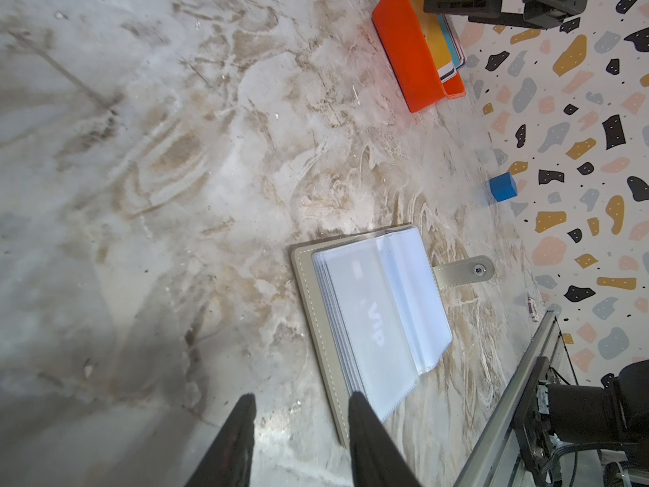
forward gripper travel left to the small orange tray at (x=394, y=16) = 30.9 cm
the small orange tray at (x=394, y=16) lateral side relative to the gripper = right
